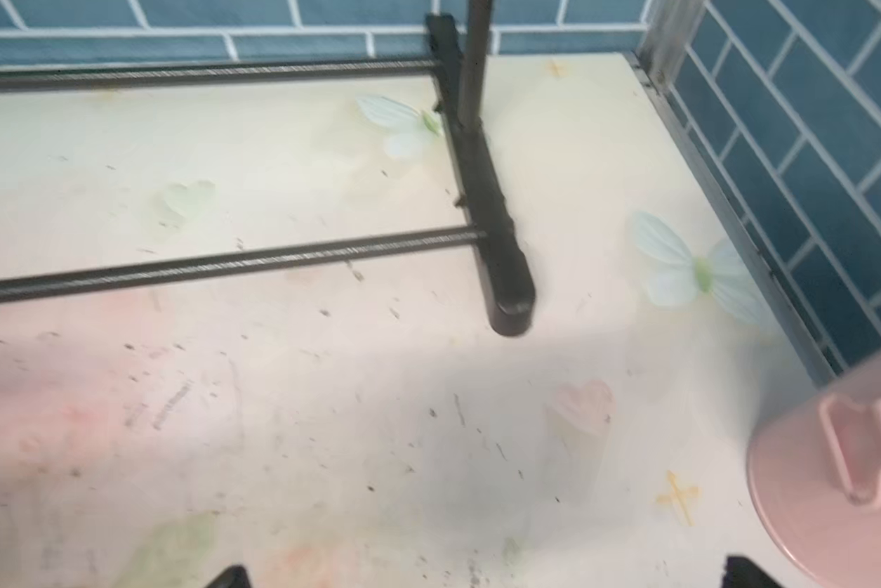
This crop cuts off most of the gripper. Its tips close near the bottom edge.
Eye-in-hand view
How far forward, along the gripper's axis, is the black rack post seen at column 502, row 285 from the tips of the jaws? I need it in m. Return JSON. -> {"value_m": 0.205}
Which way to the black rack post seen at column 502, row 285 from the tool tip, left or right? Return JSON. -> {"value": "right"}
